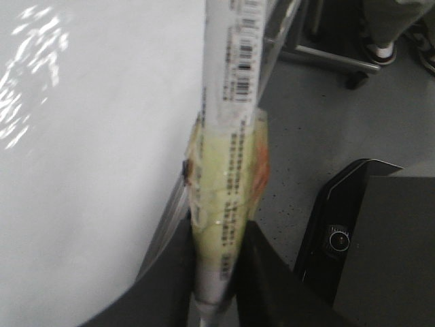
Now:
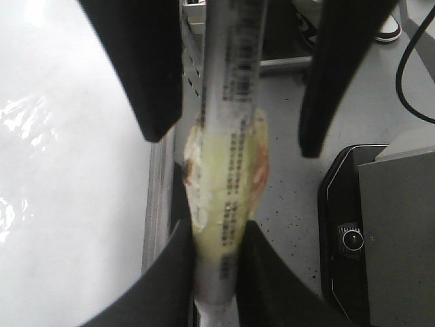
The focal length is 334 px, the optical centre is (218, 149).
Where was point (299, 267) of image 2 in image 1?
[277, 251]
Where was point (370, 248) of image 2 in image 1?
[353, 254]
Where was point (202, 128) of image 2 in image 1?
moved
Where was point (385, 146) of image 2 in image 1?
[400, 168]
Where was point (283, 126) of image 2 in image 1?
[309, 119]
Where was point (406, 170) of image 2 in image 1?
[418, 189]
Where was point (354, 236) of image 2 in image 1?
[341, 238]
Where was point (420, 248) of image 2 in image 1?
[405, 262]
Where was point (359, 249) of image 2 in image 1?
[342, 251]
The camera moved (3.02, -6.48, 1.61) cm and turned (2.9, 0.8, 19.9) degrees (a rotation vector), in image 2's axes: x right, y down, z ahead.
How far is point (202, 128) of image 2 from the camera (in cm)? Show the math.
In image 1: it moved, so can't triangulate
Estimated depth: about 9.4 cm
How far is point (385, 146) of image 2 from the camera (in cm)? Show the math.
In image 1: (400, 168)
Lens distortion: small
Without the rotation = (400, 168) rotated by (-2.9, -0.8, -19.9) degrees = (393, 123)
Disparity in y = 123 - 146 = -23 px
Pixels from centre = 123 - 149 = -26 px
Depth = (focal length * move down - pixels from centre * move ahead) / disparity = (334 * (-6.48) - (-26) * 1.61) / (-23) = (-2164.32 - (-41.86)) / (-23) = -2122.46 / (-23) = 92.3 cm
